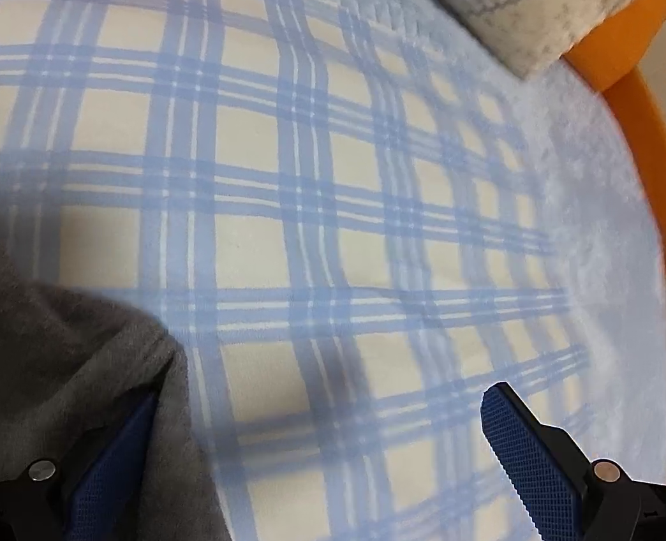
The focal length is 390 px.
is the plaid bed at pixel (317, 222) behind the point at (284, 17) depth-wise
Options: Yes | No
No
From this vantage point, how far off is the point at (583, 480)?
Options: 6.3 centimeters | 13.9 centimeters | 2.9 centimeters | 30.4 centimeters
6.3 centimeters
Guess how far the point at (407, 66) is from the lens.
Options: 15.9 centimeters | 25.1 centimeters
25.1 centimeters
What is the distance between the camera and the point at (559, 350)?
Options: 11.9 centimeters | 26.2 centimeters
26.2 centimeters
the point at (554, 245) vs the point at (249, 263), which is further away
Options: the point at (554, 245) | the point at (249, 263)
the point at (554, 245)
Could you estimate how far the point at (193, 392) is from the camera?
Options: 11.9 centimeters | 46.6 centimeters | 18.7 centimeters | 29.5 centimeters
11.9 centimeters
